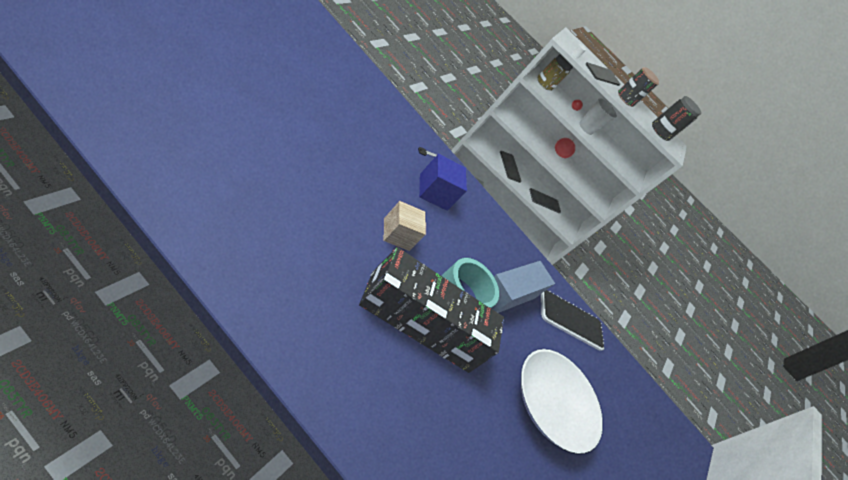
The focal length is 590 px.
Is the phone at <572, 320> located more distant from the camera compared to the box at <433, 311>?
yes
Straight-line distance, the box at <433, 311> to the phone at <572, 320>?
roughly 40.1 cm
Give me the depth of the block at <404, 226>.
roughly 93.8 cm
Is the bowl at <561, 401> nearer the camera than the point at <49, 343>, or is it the reverse?
the bowl at <561, 401>
Does the point at <531, 71> fall at a range of less than 450 cm from the camera?
yes
which is deeper the point at <235, 32> or the point at <759, 226>
the point at <759, 226>
Tell me the distance from the viewpoint to the point at <568, 309>.
roughly 113.6 cm
What's the distance to the point at <540, 387> from the camera position?
roughly 97.3 cm
